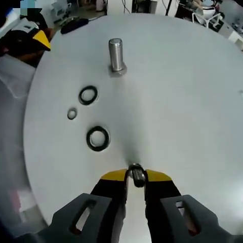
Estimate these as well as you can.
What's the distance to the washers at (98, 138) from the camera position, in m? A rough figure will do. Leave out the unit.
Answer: 0.15
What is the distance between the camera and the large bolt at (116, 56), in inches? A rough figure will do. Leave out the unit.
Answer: 5
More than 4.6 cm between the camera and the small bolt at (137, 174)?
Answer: yep
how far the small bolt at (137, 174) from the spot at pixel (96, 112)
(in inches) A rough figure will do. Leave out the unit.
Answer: 4
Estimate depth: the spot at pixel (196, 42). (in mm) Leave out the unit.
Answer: 206
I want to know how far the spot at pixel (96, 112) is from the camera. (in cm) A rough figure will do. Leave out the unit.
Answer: 16
